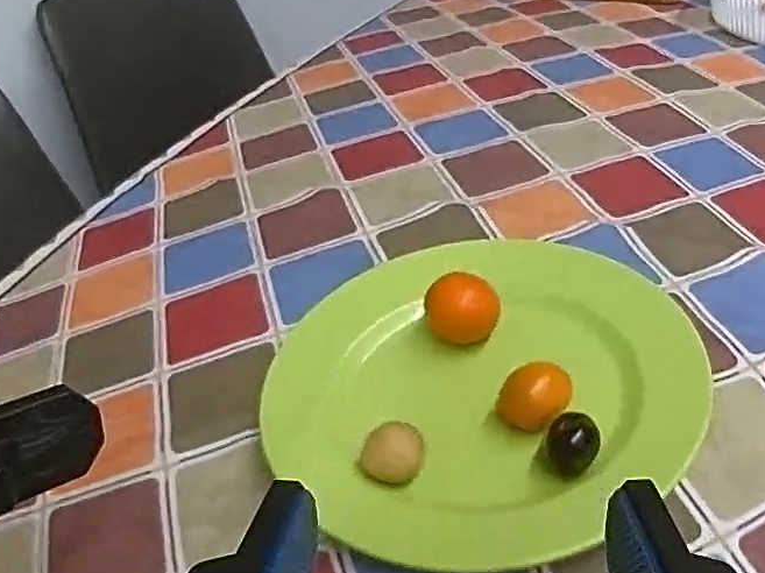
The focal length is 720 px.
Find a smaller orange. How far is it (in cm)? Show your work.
Location: (538, 391)
Opposite edges: (506, 422), (561, 368)
Span in the image = √((561 - 506)² + (422 - 368)²) = 77 px
Real span ≈ 3.5 cm
Distance = focal length · real span / span in the image = 720 · 3.5 / 77 = 32.7 cm
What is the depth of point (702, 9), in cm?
83.3
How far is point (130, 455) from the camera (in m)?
0.350
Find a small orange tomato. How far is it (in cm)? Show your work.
Location: (460, 302)
Opposite edges: (424, 308), (500, 308)
Span in the image = 500 - 424 = 76 px
Real span ≈ 3.9 cm
Distance = focal length · real span / span in the image = 720 · 3.9 / 76 = 36.9 cm
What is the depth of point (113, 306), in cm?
45.8
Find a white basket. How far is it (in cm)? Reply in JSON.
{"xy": [757, 13], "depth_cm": 71.0}
